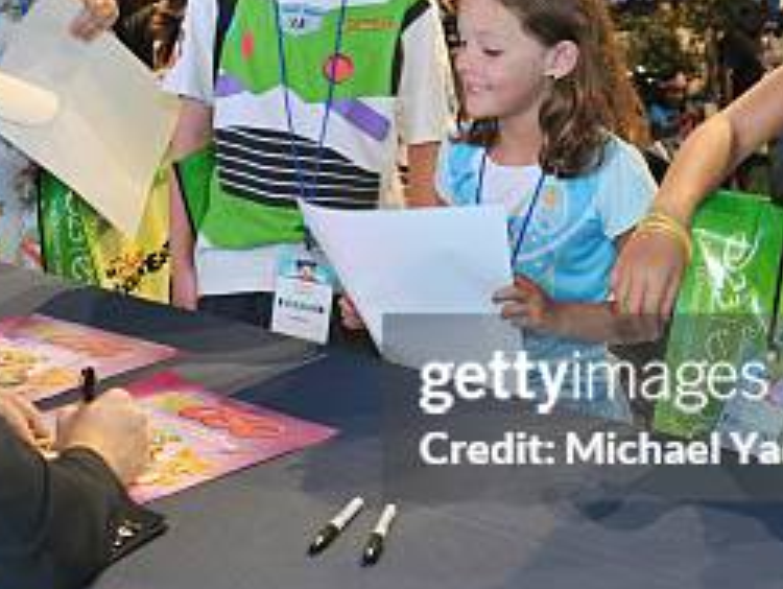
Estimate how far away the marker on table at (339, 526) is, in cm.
146.4
